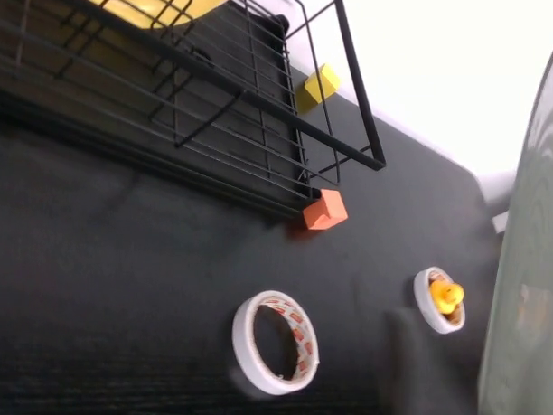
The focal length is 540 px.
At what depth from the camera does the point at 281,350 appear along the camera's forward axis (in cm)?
9.1

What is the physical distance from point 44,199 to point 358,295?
383 mm

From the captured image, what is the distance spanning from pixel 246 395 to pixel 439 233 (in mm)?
887

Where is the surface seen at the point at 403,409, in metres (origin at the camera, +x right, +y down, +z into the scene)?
(0.143, 0.228, 0.620)

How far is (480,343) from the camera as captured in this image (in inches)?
33.06

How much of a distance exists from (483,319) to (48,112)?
728mm

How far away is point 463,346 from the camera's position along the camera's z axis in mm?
796

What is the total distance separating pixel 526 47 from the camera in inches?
35.40

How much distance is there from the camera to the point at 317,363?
1.740ft

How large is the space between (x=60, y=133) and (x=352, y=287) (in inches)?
14.79

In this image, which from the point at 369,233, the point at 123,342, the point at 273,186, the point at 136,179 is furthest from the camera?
the point at 369,233

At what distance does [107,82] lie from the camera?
1.712 ft

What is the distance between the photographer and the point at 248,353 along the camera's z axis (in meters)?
0.477

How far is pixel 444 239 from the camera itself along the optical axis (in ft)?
3.029

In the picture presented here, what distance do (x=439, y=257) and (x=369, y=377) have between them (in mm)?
334

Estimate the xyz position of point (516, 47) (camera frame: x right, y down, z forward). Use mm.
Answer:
(388, -259, 896)

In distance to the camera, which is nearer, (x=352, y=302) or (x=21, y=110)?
(x=21, y=110)

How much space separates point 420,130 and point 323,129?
0.322 meters

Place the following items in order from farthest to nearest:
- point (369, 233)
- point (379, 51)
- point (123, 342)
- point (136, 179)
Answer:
point (379, 51), point (369, 233), point (136, 179), point (123, 342)

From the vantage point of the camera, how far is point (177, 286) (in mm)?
478

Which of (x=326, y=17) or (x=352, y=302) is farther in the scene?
(x=326, y=17)

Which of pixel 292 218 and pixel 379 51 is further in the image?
pixel 379 51

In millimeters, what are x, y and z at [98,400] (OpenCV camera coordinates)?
(-126, 136, 385)
